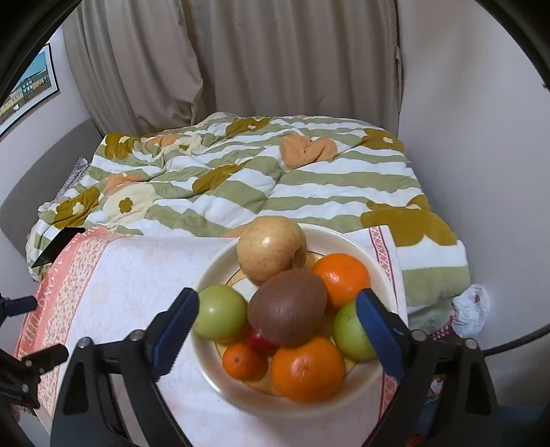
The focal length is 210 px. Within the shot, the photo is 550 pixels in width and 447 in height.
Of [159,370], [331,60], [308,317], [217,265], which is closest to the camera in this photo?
[159,370]

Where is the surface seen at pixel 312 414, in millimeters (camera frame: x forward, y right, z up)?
(116, 28, -138)

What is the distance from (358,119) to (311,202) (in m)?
0.93

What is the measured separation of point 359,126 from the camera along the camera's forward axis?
875mm

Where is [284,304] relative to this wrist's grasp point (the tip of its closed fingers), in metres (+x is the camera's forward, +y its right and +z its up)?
(0.012, 0.005, -0.011)

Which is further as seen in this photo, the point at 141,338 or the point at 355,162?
the point at 355,162

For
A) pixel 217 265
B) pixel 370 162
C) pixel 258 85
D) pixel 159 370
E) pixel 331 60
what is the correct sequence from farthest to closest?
pixel 258 85 > pixel 331 60 > pixel 370 162 > pixel 217 265 > pixel 159 370

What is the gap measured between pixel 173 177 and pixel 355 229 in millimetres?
685

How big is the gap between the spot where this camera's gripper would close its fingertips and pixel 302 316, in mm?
28

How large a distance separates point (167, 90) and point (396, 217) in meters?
1.33

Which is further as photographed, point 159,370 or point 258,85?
point 258,85

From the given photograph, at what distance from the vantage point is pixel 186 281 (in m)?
0.25

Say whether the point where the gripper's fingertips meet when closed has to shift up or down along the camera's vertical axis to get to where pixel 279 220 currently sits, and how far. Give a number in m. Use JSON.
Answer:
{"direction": "up", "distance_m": 0.049}

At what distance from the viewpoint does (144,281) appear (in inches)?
9.92

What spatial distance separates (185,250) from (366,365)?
0.27 m

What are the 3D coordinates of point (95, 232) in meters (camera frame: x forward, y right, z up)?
(0.377, -0.442, 0.006)

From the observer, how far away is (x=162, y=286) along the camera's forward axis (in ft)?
0.80

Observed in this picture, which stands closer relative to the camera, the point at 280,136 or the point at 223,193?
the point at 223,193

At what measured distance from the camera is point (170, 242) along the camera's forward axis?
31.3cm

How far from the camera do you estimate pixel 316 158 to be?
2.339 feet

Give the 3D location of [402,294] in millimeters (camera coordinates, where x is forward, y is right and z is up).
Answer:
(198, 140, -66)

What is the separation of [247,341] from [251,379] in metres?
0.04

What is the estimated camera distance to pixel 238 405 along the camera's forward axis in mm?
126

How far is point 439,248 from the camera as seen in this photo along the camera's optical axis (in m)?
0.32

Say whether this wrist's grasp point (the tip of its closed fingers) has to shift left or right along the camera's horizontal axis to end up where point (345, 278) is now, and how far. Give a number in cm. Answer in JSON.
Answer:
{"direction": "right", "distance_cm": 6.0}

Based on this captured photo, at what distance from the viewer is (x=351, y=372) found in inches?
6.00

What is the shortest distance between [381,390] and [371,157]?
2.392ft
